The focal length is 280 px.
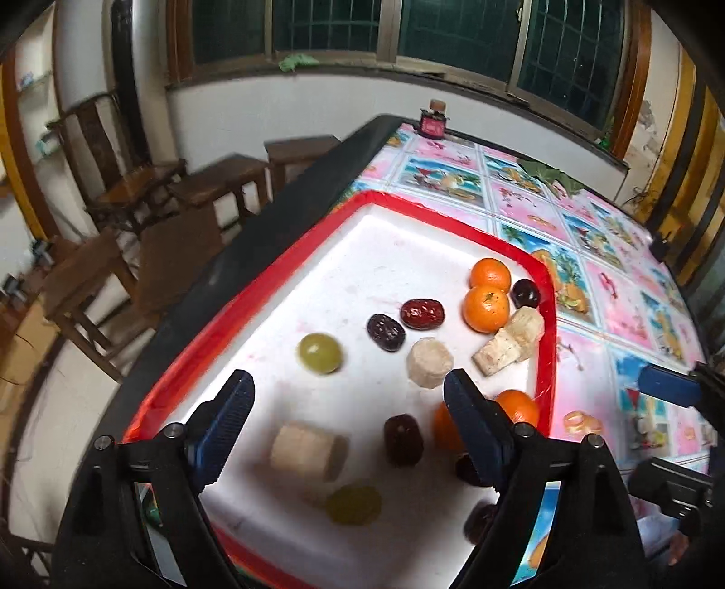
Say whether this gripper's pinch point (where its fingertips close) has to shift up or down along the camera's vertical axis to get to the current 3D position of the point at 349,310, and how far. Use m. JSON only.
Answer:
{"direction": "up", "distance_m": 0.025}

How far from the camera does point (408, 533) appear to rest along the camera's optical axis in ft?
0.346

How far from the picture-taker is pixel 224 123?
1.321 metres

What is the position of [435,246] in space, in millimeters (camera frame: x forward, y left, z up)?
(262, -85, 49)

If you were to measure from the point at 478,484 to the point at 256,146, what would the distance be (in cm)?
174.2

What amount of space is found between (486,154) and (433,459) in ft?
2.000

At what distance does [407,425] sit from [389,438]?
0.012 meters

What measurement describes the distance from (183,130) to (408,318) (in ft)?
6.534

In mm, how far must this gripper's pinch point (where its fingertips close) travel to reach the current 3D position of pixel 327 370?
34

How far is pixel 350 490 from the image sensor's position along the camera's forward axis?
0.360 ft

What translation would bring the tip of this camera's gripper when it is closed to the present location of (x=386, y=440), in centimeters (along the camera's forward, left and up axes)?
(0.1, -2.0, -4.0)

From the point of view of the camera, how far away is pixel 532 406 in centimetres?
13.1

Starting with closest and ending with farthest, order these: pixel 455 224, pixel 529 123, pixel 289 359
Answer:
pixel 289 359
pixel 455 224
pixel 529 123

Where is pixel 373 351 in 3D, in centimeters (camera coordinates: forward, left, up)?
(18.1, -1.7, -3.6)

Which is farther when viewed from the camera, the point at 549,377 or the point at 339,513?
the point at 549,377

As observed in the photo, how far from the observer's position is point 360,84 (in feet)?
3.431

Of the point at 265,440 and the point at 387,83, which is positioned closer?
the point at 265,440

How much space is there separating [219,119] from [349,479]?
1.825m

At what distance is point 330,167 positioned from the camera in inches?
14.57

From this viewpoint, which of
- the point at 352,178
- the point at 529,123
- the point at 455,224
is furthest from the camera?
the point at 529,123

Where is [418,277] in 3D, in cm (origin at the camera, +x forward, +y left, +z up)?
(23.0, -5.9, 1.6)

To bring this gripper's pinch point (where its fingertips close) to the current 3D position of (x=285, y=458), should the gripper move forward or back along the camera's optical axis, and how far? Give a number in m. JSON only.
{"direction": "back", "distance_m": 0.020}

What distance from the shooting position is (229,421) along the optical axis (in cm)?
8.2

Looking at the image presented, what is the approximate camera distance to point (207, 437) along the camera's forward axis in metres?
0.067

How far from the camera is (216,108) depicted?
1.243 metres

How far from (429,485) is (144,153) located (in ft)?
5.954

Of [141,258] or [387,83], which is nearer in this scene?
[141,258]
